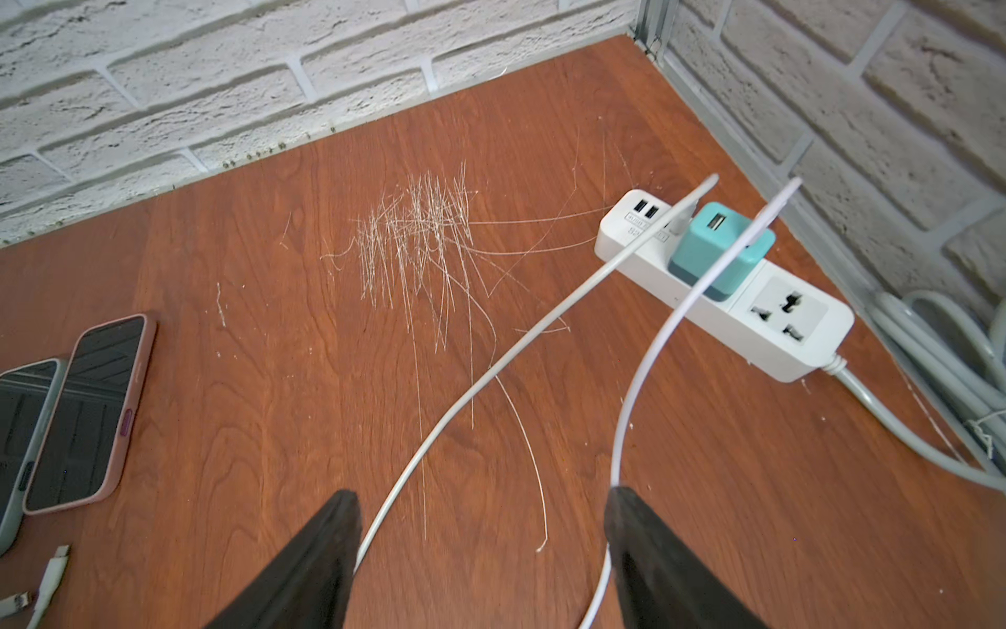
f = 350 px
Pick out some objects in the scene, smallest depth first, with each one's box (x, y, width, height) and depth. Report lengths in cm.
- teal charger adapter: [668, 202, 108, 99]; 20.7 cm
- white power strip: [595, 190, 260, 192]; 22.2 cm
- pink smartphone: [24, 313, 132, 202]; 28.8 cm

